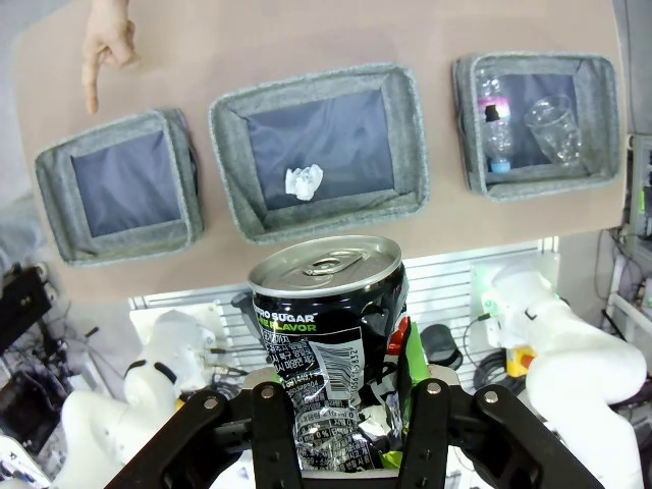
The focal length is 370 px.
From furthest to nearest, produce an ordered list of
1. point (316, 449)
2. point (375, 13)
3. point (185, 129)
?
1. point (185, 129)
2. point (375, 13)
3. point (316, 449)

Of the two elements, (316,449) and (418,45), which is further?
(418,45)

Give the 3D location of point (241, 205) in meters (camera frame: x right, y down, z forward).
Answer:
(-0.131, -0.070, 0.542)

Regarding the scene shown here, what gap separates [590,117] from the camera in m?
0.519

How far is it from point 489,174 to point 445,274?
304mm

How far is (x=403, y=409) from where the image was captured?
112 mm

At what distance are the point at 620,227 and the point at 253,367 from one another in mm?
1903

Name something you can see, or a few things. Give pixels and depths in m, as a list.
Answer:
- dented black-and-silver drink can [328, 326]: 0.107 m

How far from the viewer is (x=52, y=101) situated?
514 mm

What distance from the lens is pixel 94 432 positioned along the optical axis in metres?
0.469

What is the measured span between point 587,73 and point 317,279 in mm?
676

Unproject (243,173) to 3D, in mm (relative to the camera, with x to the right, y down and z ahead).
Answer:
(-133, -122, 558)

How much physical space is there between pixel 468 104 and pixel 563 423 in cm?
50.1

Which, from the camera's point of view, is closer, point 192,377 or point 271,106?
point 271,106

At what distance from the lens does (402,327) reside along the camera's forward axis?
0.125 meters

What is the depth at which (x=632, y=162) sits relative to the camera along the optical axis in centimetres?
138.0

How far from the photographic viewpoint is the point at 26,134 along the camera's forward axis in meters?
0.533

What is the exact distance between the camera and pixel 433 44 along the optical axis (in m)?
0.501
